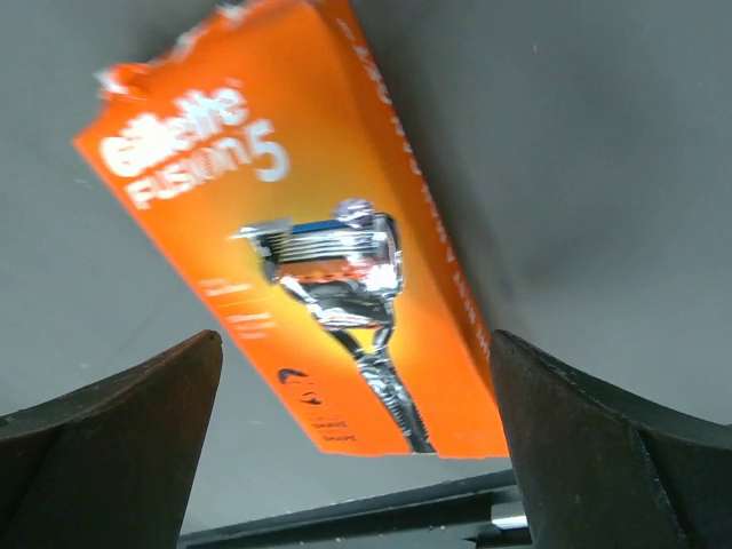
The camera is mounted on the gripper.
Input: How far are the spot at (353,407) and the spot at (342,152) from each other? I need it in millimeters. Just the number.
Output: 114
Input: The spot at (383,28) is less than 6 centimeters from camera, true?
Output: no
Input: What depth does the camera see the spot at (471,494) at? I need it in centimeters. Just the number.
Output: 27.8
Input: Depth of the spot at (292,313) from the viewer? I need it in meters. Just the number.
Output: 0.164
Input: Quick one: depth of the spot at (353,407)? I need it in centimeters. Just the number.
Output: 19.2
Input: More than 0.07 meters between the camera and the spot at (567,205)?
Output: yes
